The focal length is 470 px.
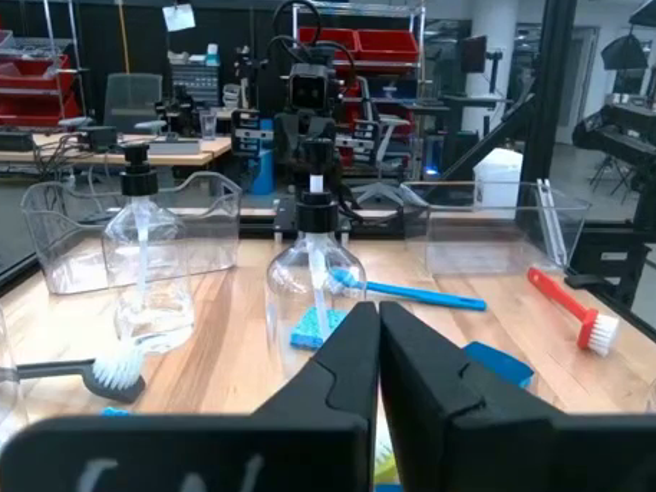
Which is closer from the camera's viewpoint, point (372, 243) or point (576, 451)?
point (576, 451)

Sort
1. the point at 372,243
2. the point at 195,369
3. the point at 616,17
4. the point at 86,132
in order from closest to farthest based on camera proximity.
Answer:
the point at 195,369
the point at 372,243
the point at 86,132
the point at 616,17

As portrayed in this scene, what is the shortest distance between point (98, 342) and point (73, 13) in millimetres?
5001

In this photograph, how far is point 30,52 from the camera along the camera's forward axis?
4.25 meters

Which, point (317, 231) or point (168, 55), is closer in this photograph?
point (317, 231)

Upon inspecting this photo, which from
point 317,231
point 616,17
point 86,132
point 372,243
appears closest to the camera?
point 317,231

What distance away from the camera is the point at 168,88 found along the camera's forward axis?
462.1cm

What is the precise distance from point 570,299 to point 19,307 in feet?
2.06

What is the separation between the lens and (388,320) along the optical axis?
93 millimetres

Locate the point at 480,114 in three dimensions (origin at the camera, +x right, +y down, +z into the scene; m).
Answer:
(1.357, -1.176, 4.102)

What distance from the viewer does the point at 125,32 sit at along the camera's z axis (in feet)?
14.60

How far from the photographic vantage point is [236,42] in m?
4.50

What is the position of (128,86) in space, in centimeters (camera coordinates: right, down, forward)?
(-144.1, -115.0, 336.8)

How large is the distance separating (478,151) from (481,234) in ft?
0.55

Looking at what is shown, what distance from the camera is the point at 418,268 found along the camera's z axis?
0.65 metres

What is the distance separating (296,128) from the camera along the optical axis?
552 mm

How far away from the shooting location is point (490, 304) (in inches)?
21.73

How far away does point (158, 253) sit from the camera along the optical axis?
0.42m

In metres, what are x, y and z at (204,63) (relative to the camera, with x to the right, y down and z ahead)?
(-1.201, -1.775, 4.533)

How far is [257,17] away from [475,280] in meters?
4.52

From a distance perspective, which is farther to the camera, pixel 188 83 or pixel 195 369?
pixel 188 83

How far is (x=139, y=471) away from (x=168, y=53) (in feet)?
16.74

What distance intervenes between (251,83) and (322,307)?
171.01 inches
